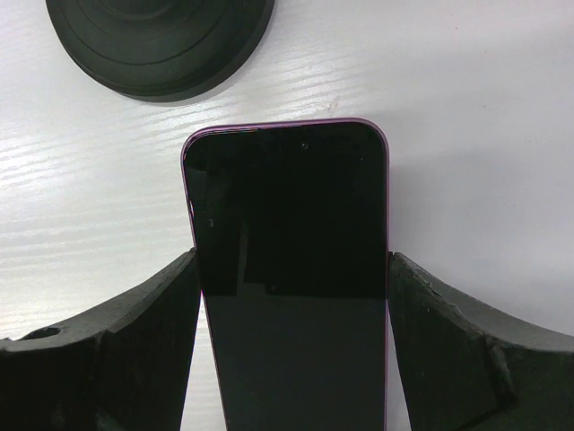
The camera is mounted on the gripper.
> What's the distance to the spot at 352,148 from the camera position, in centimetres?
12.6 centimetres
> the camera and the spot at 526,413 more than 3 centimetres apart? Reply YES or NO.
YES
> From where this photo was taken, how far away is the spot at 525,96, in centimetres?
16.3 centimetres
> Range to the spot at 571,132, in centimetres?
15.9 centimetres
